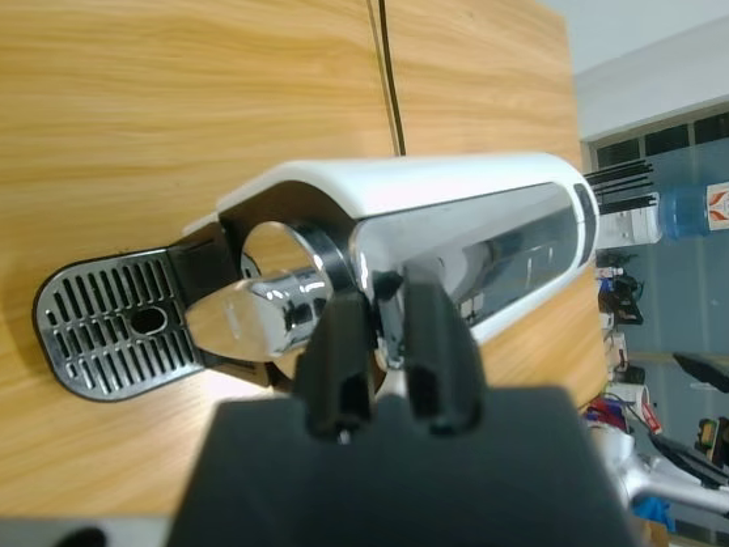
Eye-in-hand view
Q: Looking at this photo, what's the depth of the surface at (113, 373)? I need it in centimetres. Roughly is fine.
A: Its depth is about 23 cm.
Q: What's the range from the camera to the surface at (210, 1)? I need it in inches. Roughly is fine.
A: 12 in, roughly.
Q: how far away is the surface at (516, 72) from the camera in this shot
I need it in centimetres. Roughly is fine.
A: 66 cm.
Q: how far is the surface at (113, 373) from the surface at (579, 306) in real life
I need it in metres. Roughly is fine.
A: Around 0.86 m.
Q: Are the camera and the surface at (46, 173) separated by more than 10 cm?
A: yes
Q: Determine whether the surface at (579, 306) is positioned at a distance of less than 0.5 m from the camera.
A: no
